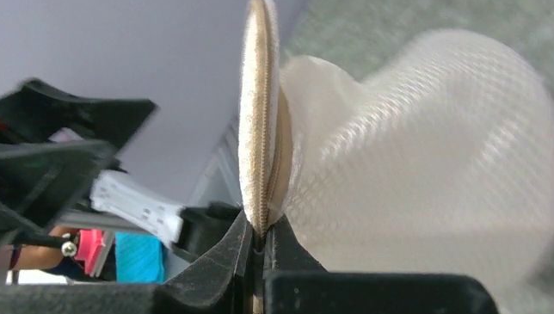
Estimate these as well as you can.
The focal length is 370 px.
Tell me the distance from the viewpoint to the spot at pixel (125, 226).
25.8in or so.
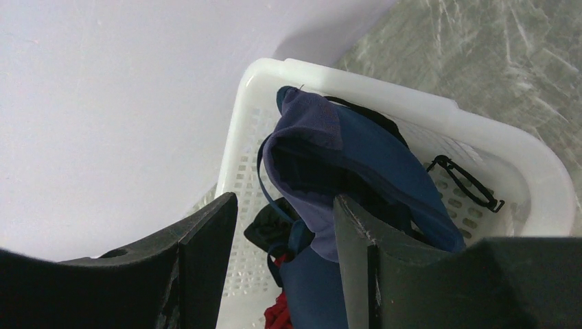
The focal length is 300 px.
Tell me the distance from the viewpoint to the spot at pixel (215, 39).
10.5in or so.
